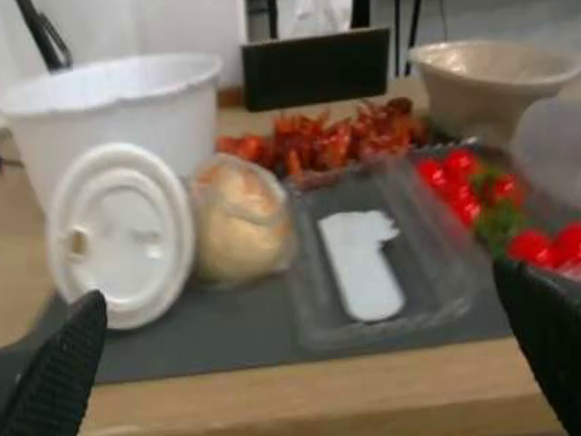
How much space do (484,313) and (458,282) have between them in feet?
0.065

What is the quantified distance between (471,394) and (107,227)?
0.699 feet

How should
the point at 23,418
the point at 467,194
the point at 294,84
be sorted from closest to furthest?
1. the point at 23,418
2. the point at 467,194
3. the point at 294,84

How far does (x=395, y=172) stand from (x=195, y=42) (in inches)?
18.86

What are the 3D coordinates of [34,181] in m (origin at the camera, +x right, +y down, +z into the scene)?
(-0.242, -0.026, 0.429)

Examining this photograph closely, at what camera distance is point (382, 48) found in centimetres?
73.6

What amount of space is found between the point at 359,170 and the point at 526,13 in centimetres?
296.7

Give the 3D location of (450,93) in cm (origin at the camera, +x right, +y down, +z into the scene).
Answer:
(16.5, -9.5, 50.2)

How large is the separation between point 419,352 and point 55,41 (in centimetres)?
61.4

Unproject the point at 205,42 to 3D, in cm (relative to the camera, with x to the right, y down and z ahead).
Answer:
(-13.9, -21.4, 77.3)

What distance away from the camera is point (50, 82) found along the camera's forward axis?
1.693ft

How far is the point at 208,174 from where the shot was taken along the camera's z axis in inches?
13.16

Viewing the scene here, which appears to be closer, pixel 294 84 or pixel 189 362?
pixel 189 362

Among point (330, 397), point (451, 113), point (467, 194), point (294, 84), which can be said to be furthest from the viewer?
point (294, 84)

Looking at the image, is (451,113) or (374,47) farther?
(374,47)

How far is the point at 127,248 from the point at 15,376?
205mm

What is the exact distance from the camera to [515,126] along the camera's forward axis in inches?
18.41

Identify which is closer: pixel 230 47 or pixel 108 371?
pixel 108 371

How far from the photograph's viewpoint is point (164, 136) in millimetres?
408

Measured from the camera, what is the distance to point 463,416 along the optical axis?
0.777ft

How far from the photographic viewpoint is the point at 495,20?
2933 mm

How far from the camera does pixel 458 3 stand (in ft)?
9.435

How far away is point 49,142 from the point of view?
0.389 metres
